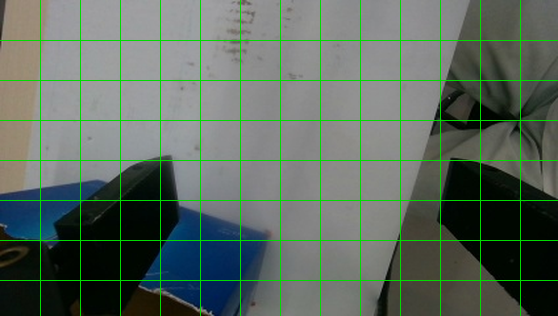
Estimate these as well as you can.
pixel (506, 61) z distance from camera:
40.5 centimeters.
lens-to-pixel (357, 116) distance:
32.0 centimeters.
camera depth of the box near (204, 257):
26.2 centimeters.
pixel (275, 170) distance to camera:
33.9 centimeters.
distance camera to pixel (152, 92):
35.9 centimeters.
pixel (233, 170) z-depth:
34.8 centimeters.
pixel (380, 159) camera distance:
31.9 centimeters.
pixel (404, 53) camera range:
30.7 centimeters.
